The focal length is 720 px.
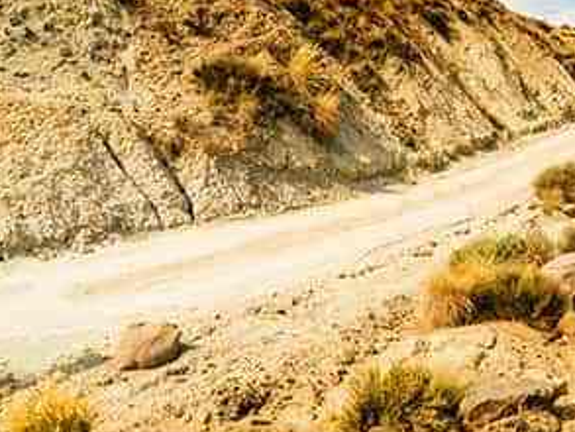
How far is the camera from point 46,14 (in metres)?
20.5

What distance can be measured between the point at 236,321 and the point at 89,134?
8026 millimetres

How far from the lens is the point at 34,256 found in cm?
1447

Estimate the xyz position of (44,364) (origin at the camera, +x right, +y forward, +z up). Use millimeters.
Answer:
(-3028, 10005, -1904)

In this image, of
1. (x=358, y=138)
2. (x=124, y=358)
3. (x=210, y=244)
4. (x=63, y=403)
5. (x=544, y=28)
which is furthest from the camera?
(x=544, y=28)

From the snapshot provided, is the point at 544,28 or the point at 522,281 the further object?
the point at 544,28

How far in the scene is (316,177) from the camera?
64.7ft

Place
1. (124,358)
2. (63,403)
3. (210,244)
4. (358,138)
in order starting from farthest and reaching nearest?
(358,138), (210,244), (124,358), (63,403)

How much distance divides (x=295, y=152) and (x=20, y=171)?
681cm

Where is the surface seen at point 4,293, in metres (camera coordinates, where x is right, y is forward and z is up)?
(-4.40, 12.64, -1.25)

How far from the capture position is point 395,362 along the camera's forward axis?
8849 mm

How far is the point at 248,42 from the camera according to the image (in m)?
22.1

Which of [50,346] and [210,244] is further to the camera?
[210,244]

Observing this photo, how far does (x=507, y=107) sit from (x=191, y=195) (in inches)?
690

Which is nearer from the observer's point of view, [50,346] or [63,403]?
[63,403]

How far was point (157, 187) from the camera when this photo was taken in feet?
55.8

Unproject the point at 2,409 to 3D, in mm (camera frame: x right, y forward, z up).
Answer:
(-3158, 8991, -2212)

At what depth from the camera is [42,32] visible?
65.9 ft

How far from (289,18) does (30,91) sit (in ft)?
31.1

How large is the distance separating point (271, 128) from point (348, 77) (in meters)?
5.56

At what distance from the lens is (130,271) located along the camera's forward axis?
13.5 meters

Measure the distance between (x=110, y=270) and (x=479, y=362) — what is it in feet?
24.5

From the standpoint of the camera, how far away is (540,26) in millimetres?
45777
